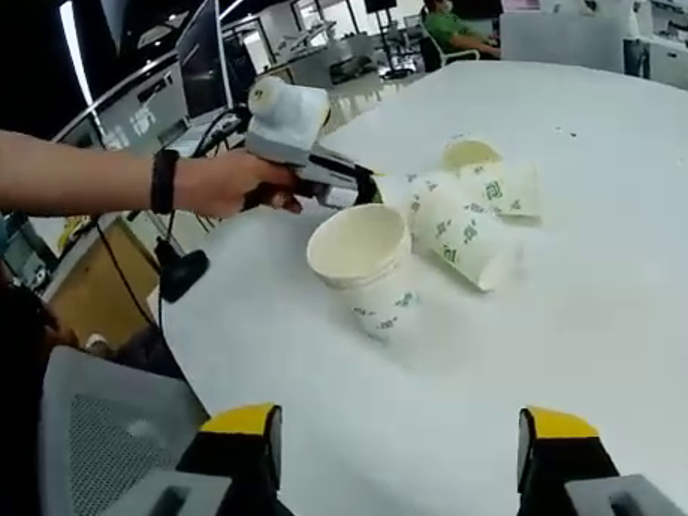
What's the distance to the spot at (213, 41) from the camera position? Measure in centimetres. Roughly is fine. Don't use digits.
forty centimetres
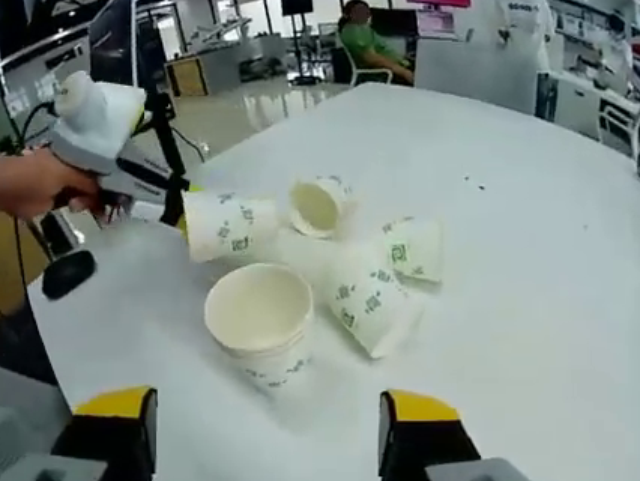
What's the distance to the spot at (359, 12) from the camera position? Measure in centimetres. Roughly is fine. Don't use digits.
one hundred eighty-one centimetres
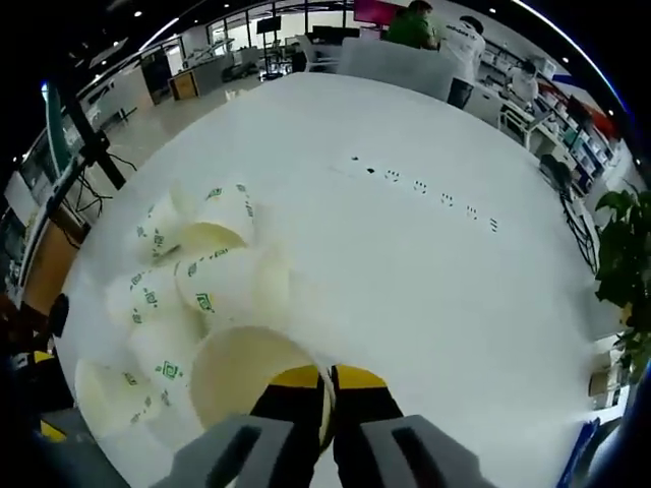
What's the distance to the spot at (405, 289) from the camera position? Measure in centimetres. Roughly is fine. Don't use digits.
twenty centimetres
